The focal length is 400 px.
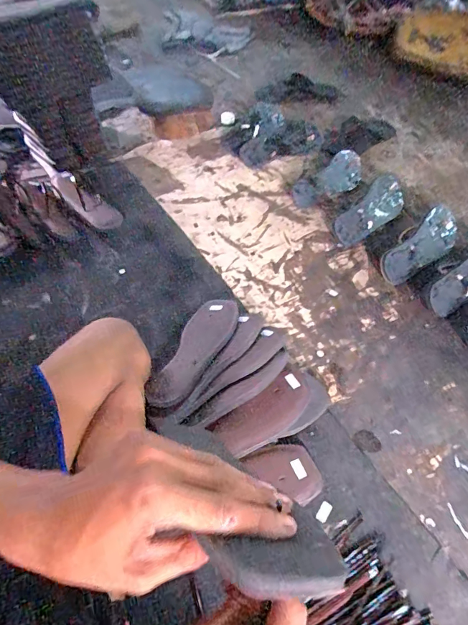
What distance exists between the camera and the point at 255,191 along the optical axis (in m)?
0.98

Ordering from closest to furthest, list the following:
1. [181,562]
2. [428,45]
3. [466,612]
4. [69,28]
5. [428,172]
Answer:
[181,562] → [466,612] → [69,28] → [428,172] → [428,45]

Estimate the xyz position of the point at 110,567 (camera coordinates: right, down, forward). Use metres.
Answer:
(-0.074, 0.152, 0.244)

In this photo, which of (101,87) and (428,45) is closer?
(101,87)

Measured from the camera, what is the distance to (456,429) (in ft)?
2.05

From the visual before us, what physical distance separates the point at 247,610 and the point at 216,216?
788mm

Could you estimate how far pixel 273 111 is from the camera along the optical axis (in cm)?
111.3

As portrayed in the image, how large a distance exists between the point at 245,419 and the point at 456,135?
1.08 meters

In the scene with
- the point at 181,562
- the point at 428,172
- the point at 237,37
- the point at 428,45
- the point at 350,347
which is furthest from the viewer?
the point at 237,37

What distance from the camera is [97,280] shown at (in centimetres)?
80.3

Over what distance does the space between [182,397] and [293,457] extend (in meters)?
0.17

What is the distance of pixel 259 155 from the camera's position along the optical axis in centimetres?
103.2

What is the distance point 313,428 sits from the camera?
60.0 centimetres

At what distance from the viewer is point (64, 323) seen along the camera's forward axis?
74.2 cm

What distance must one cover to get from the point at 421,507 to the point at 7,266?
2.691 ft

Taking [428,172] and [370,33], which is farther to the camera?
[370,33]

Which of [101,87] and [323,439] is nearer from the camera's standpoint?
[323,439]

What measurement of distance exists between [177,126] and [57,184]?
1.192 feet

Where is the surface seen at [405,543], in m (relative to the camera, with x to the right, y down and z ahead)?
(0.216, 0.290, 0.511)

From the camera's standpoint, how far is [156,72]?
1205 mm

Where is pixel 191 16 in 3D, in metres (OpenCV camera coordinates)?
(-0.159, -1.104, 1.488)

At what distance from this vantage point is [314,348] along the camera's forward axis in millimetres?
716

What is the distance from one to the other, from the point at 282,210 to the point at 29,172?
2.193 feet
